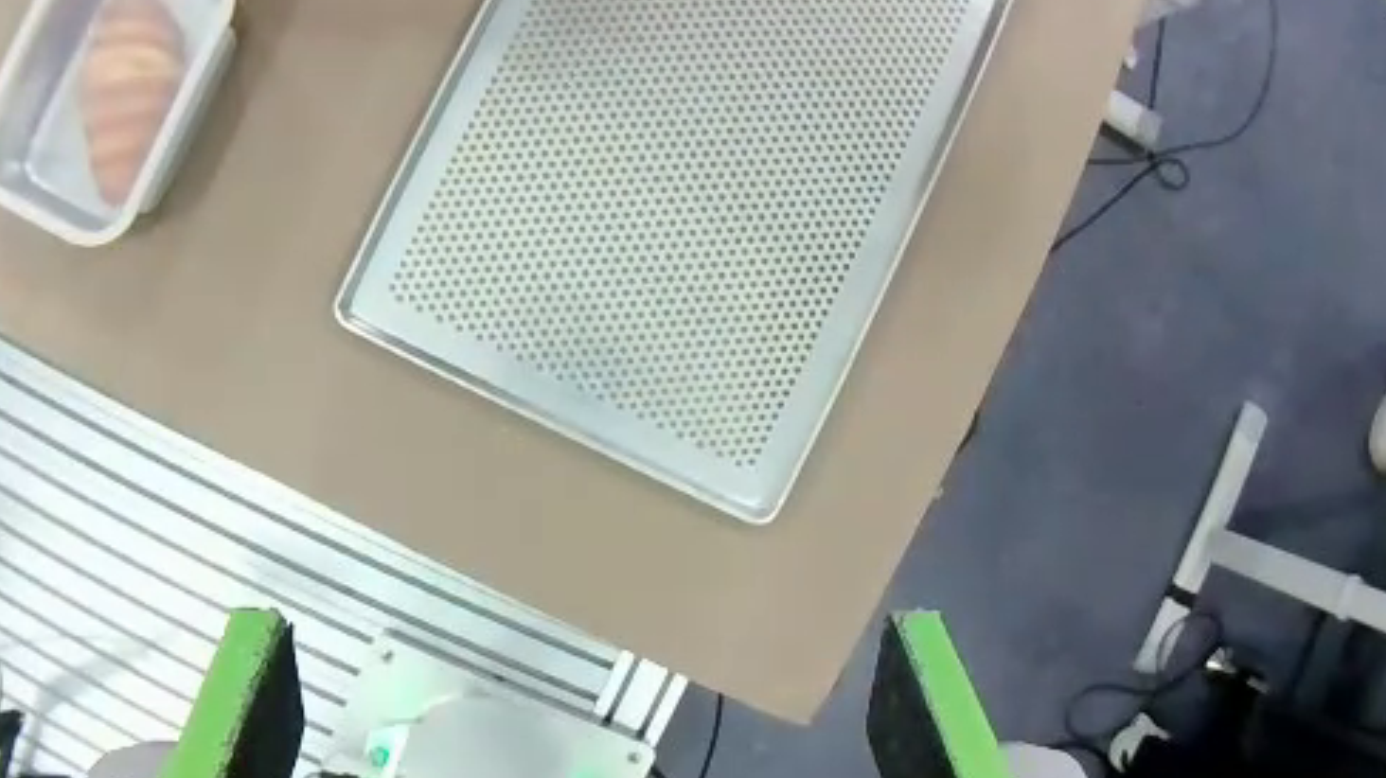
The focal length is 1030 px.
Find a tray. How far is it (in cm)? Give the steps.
Position in the image: (648, 217)
Opposite edges: (464, 39), (901, 251)
Span in pixels = √((901 − 464)² + (251 − 39)²) = 486 px
Actual span ≈ 30.9 cm
Distance = focal length × actual span ÷ span in pixels = 1030 × 30.9 ÷ 486 = 65.5 cm
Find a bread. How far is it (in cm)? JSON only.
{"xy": [129, 83], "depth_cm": 59.2}
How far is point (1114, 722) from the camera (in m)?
1.60
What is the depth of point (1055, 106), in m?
0.65
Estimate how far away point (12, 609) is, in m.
0.77
